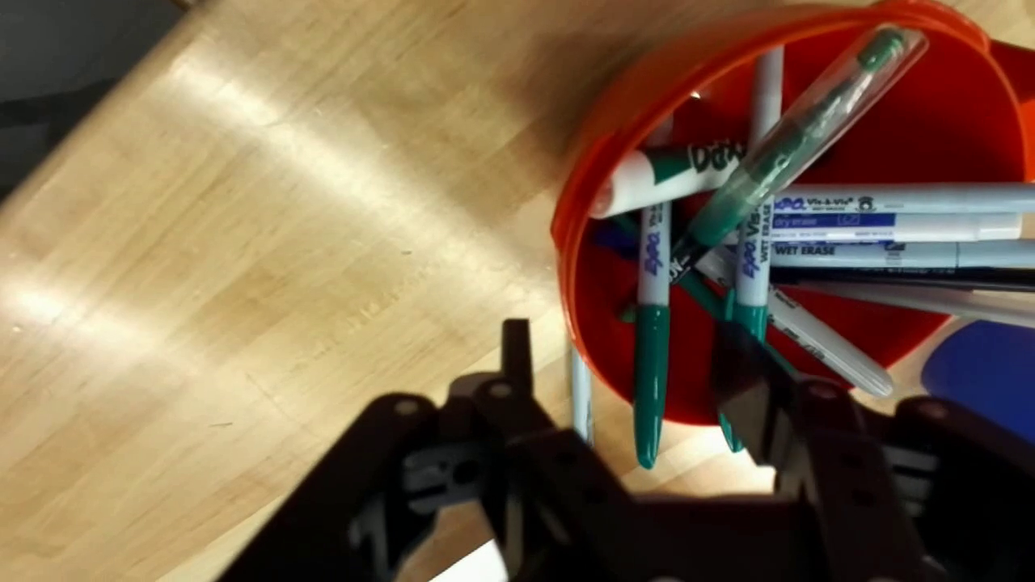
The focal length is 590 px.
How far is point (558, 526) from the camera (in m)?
0.083
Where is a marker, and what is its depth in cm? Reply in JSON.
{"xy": [831, 199], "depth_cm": 19.1}
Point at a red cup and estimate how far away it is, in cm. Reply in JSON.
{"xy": [943, 132], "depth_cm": 18.6}
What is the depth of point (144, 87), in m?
0.197
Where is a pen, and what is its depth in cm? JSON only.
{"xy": [863, 71], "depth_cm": 14.2}
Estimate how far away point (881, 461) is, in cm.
9.4
